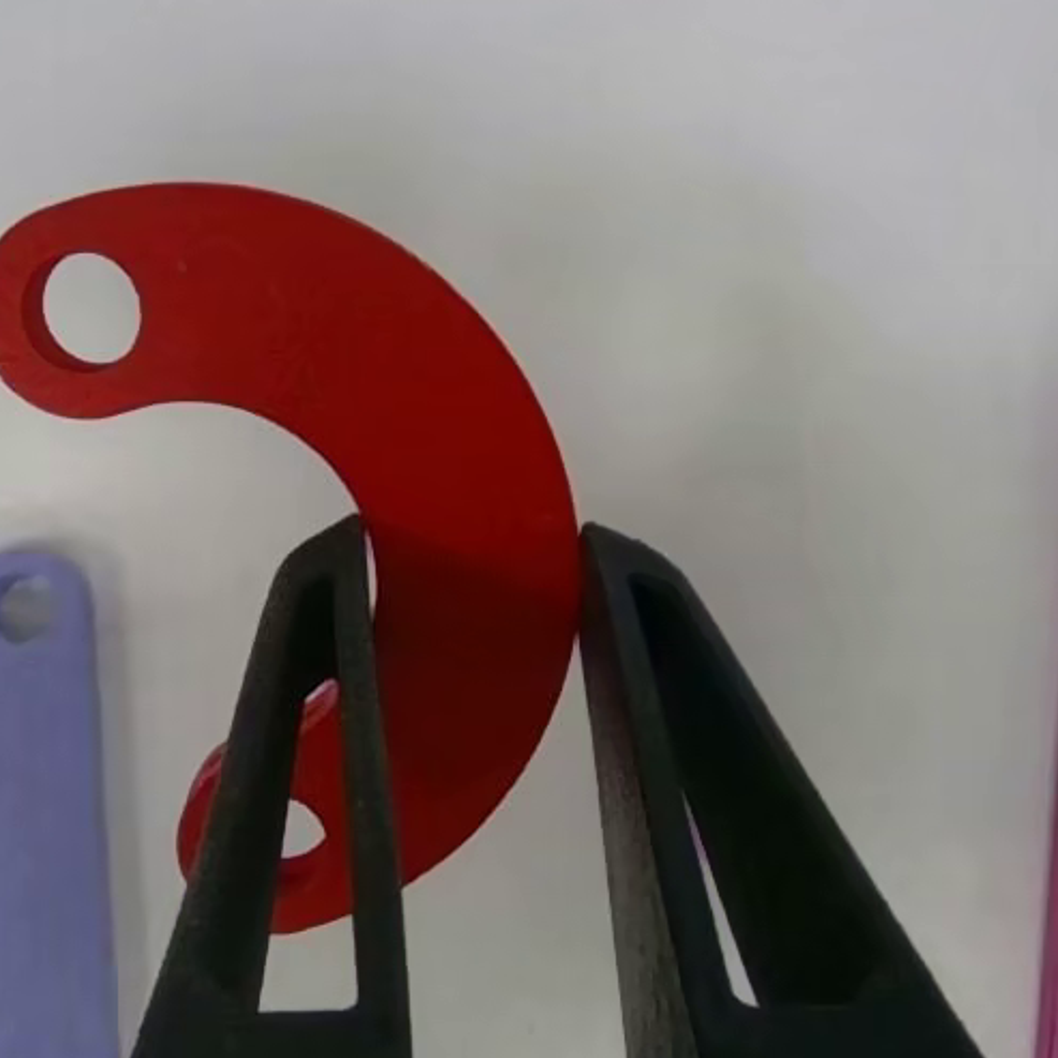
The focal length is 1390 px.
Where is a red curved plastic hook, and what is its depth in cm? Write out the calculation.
Position in the image: (312, 331)
Edges: (116, 191), (546, 726)
Size in pixels = √((546 − 116)² + (726 − 191)²) = 686 px
Real size ≈ 6.3 cm
Distance = focal length × real size ÷ size in pixels = 1390 × 6.3 ÷ 686 = 12.8 cm
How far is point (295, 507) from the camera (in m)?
0.206
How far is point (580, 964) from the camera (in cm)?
19.8
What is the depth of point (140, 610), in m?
0.204
